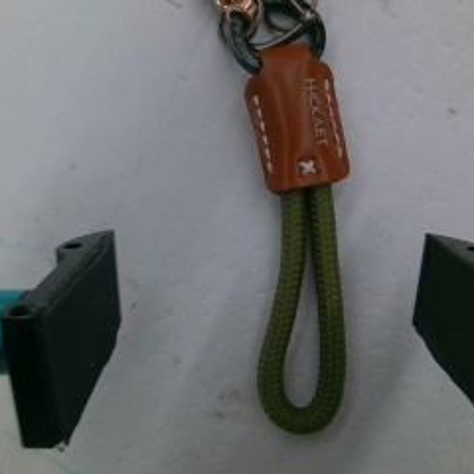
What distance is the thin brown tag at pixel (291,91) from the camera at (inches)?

4.4 in

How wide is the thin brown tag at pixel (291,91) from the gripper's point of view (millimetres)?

22 mm

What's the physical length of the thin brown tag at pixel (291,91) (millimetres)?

37 mm

